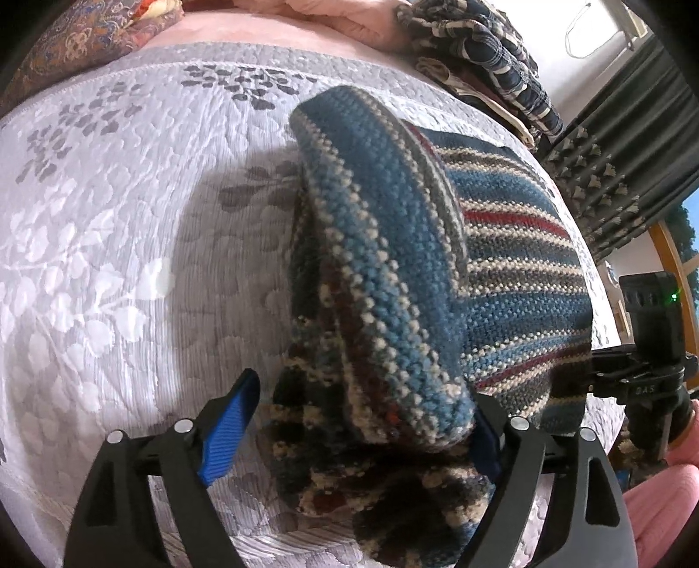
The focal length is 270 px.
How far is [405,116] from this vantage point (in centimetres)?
31.2

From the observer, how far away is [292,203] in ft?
0.577

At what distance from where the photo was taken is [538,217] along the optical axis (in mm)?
157

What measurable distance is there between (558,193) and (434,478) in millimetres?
791

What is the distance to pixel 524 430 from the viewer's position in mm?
64

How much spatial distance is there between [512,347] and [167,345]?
177mm

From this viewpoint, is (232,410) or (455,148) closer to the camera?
(232,410)

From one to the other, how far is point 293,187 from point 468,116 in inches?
19.33

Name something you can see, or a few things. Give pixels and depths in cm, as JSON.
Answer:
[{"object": "striped sweater", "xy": [516, 271], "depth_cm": 13.3}]

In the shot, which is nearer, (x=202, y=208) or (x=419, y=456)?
(x=419, y=456)

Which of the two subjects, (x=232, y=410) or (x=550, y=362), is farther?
(x=550, y=362)

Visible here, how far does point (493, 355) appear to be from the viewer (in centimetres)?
11.4

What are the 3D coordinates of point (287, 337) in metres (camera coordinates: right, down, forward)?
(-0.033, 0.022, 0.140)

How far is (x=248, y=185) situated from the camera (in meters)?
0.168

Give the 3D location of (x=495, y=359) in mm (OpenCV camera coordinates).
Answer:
(71, 31, 114)

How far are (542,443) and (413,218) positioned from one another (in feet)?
0.277

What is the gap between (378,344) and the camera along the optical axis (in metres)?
0.068

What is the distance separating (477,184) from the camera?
0.158m
